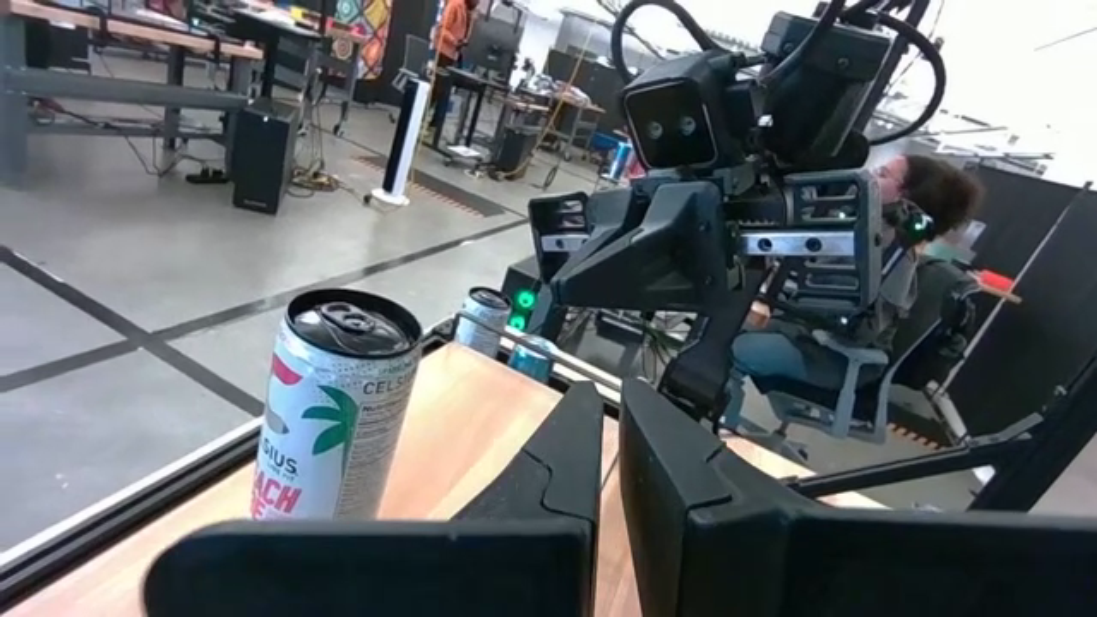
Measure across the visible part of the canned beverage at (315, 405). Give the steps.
Real size ≈ 5.2 cm
Opposite edges: (267, 398), (401, 420)
Apparent size = √((401 - 267)² + (420 - 398)²) = 136 px
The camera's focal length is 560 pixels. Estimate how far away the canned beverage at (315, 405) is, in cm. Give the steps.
Distance from the camera = focal length · real size / apparent size = 560 · 5.2 / 136 = 21.4 cm
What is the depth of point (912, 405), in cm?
350.7
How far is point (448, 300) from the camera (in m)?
3.128
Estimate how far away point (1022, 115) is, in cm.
423.0
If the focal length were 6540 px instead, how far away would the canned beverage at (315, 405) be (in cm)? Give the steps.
Distance from the camera = focal length · real size / apparent size = 6540 · 5.2 / 136 = 250.1 cm
